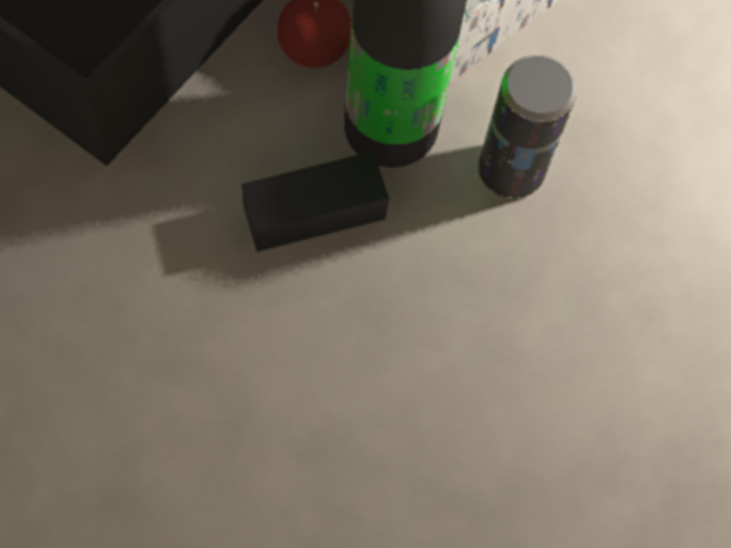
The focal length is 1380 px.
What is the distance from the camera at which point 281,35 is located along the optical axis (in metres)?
1.093

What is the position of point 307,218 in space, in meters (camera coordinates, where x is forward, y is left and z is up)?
(1.034, 0.043, 0.042)

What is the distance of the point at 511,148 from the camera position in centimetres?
101.7

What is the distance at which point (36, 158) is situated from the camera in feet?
3.556

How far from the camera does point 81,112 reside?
101.9 cm

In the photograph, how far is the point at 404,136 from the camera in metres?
1.049

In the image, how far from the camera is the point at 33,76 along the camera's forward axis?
1.027 m

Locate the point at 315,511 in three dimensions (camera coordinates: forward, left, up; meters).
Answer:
(0.990, 0.036, -0.170)

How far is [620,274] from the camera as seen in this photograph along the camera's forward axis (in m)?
1.073

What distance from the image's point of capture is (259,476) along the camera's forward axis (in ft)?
3.271

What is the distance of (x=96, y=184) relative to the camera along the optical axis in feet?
3.537

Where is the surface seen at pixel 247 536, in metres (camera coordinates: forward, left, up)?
(0.980, 0.084, -0.187)
